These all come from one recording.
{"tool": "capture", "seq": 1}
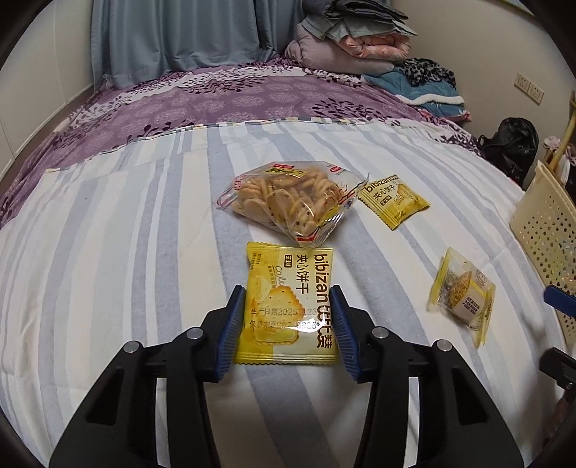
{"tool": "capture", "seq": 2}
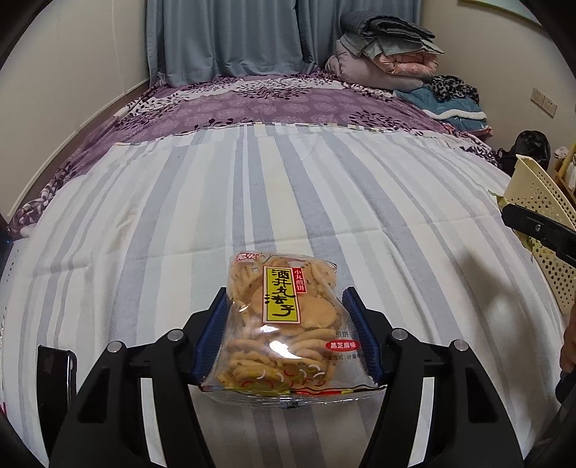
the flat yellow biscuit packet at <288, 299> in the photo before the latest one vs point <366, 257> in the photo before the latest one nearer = The flat yellow biscuit packet at <288, 299> in the photo before the latest one
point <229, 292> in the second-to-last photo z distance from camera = 13.4 cm
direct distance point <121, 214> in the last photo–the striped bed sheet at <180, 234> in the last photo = 11.5 cm
